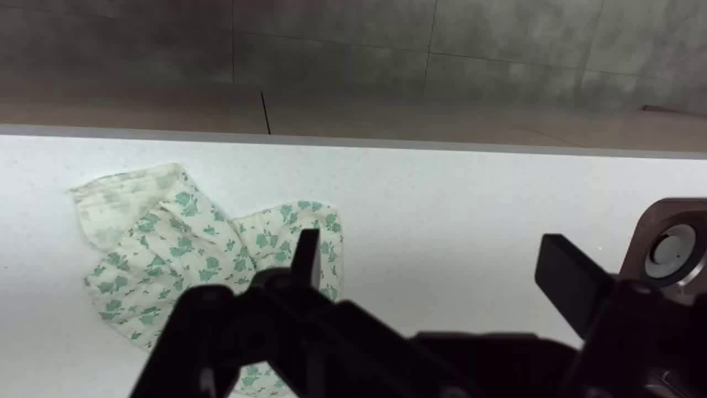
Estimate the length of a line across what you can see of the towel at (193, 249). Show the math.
Physical size ~ 25.4 cm
Endpoints: (91, 270), (340, 220)
Size in the image = sqrt((340 - 91)**2 + (270 - 220)**2) = 254 px
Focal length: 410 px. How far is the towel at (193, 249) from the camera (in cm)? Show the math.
Distance = focal length * physical size / size in the image = 410 * 25.4 / 254 = 41.0 cm
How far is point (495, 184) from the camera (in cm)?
49.0
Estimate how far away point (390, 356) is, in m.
0.080
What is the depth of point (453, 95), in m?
1.372
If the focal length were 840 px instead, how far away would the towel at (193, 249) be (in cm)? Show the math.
Distance = focal length * physical size / size in the image = 840 * 25.4 / 254 = 84.0 cm
